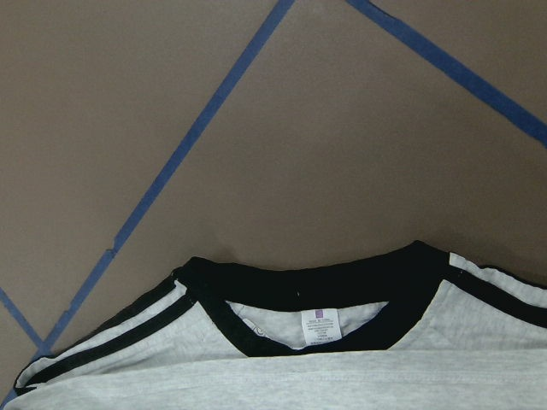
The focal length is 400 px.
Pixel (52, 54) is 0.0 in above the work surface.
